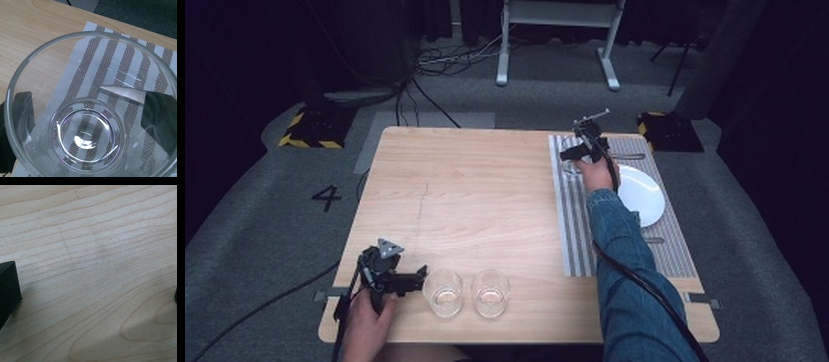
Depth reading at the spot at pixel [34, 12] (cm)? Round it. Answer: 22 cm
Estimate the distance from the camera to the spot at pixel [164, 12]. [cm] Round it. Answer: 116 cm
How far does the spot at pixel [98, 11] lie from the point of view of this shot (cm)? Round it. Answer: 112 cm
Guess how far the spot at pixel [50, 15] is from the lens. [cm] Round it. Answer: 22 cm
